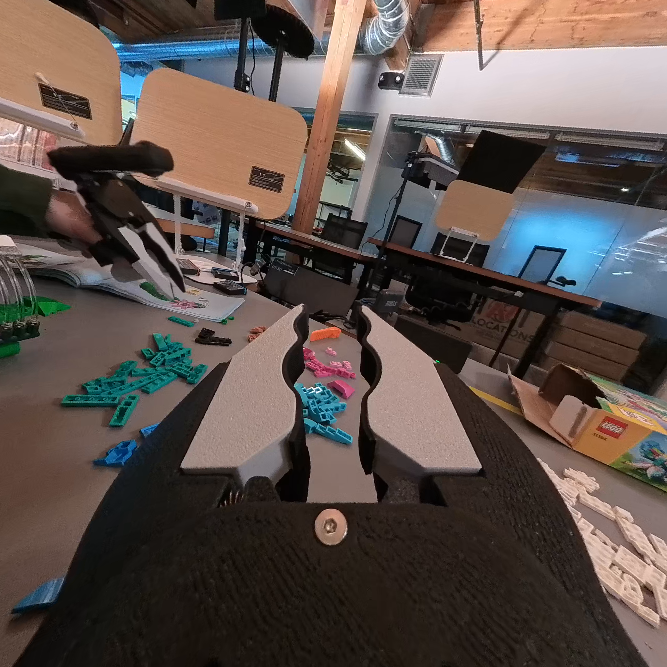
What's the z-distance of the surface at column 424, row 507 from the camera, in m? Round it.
0.05 m
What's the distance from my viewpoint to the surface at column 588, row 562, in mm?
49 mm
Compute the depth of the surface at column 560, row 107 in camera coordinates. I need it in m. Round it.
2.83 m
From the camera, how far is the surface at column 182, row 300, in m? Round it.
0.44 m
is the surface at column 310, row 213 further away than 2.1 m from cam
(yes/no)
yes
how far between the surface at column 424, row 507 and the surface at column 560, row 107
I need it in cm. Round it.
428 cm
